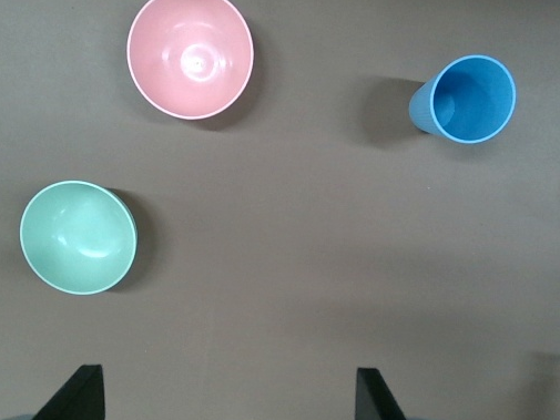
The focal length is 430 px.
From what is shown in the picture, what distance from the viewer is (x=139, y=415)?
57.7cm

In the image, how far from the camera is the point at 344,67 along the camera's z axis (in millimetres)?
516

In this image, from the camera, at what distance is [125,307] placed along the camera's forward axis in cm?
55.4

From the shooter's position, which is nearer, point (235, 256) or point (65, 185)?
point (65, 185)

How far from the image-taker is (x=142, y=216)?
537 mm

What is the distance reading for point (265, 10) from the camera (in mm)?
504

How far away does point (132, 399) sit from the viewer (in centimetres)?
57.4

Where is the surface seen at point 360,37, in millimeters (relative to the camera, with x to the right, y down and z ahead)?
(95, -203, 512)

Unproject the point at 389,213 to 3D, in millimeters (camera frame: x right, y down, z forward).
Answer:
(137, 4, 544)

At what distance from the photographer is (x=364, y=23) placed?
50.9 centimetres

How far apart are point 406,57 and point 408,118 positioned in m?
0.071

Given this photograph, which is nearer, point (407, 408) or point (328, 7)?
point (328, 7)

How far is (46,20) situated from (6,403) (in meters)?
0.511

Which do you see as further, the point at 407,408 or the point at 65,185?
the point at 407,408

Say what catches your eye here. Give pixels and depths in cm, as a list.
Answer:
- pink bowl (192, 52): 49.8 cm
- blue cup (469, 100): 49.1 cm

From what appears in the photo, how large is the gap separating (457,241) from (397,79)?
0.707 feet

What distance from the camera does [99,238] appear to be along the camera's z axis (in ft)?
1.752

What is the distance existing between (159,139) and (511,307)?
0.502 meters
